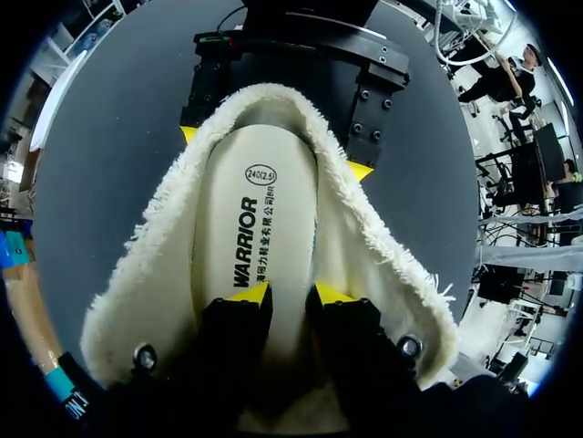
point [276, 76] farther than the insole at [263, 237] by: 25 mm
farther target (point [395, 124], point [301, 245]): point [395, 124]
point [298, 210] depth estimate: 109 mm
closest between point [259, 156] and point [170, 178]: point [170, 178]
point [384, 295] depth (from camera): 71 mm
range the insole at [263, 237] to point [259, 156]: 46 mm
